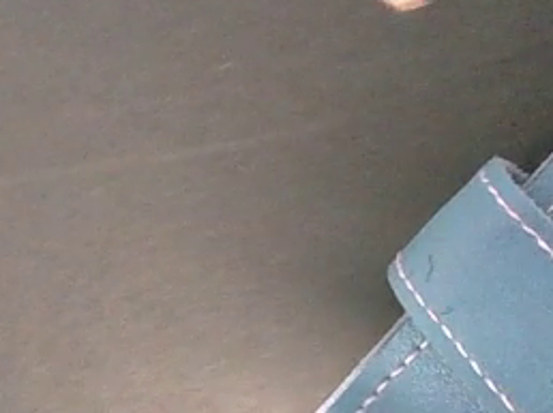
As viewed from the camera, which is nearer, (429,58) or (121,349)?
(429,58)

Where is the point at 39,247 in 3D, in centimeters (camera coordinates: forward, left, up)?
(16.5, 4.6, -0.8)

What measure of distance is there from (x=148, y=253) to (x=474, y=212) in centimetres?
6.7

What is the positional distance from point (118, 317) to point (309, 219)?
44mm

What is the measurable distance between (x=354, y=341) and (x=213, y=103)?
0.05 m

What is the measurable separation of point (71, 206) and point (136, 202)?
0.050 feet

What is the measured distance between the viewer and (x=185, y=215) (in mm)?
149

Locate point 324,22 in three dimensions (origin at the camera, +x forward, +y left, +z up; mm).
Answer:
(136, -8, 30)

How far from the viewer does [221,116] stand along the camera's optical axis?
0.14 meters

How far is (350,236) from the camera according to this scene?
13.4 cm

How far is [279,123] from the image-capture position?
5.51 inches

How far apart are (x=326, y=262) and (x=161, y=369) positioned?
3.9 centimetres

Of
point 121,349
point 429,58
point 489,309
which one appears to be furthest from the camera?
point 121,349

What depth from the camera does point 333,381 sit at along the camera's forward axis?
0.14m

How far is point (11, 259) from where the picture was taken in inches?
6.63

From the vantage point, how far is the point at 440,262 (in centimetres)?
10.8

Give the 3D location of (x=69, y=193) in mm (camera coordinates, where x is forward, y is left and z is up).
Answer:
(161, 40, 2)

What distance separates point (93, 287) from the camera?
159 mm

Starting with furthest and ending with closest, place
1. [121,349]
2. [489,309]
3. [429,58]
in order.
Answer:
[121,349]
[429,58]
[489,309]

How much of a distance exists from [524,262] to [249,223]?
53mm

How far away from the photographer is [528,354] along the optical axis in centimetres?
10.1

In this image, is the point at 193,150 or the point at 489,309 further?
the point at 193,150

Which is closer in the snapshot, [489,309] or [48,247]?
[489,309]
